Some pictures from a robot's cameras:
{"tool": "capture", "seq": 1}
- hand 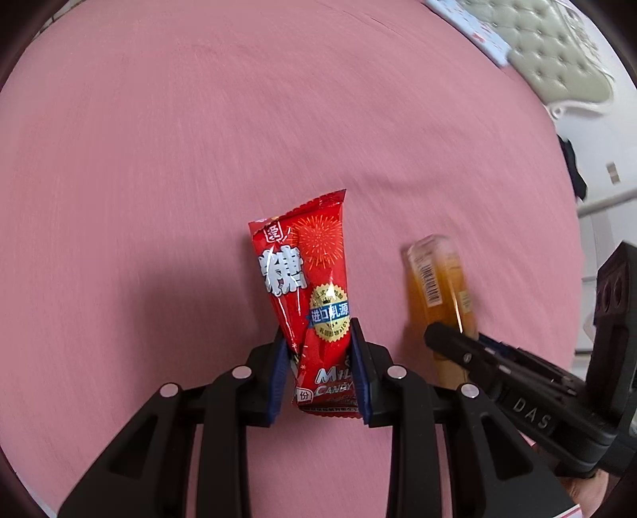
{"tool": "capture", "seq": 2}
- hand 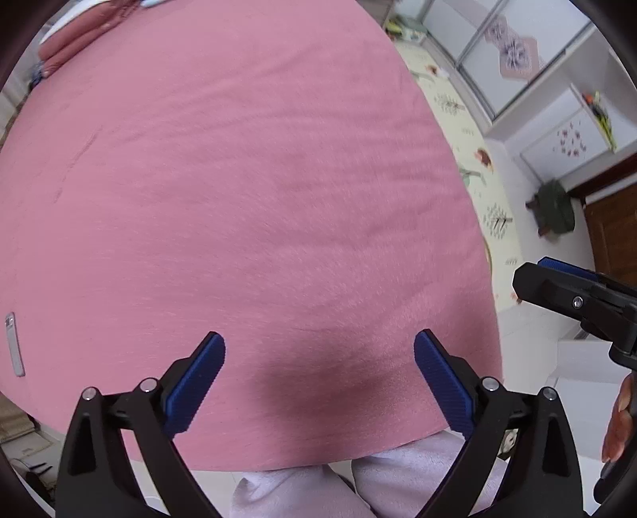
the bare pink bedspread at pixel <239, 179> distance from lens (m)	0.30
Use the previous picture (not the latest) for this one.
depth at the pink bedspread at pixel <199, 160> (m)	0.14
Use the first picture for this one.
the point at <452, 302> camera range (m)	0.15
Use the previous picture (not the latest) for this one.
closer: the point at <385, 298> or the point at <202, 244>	point at <202, 244>
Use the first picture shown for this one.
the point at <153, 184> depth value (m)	0.13
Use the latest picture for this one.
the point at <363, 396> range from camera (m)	0.27
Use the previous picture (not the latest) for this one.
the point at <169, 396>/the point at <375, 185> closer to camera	point at <169, 396>
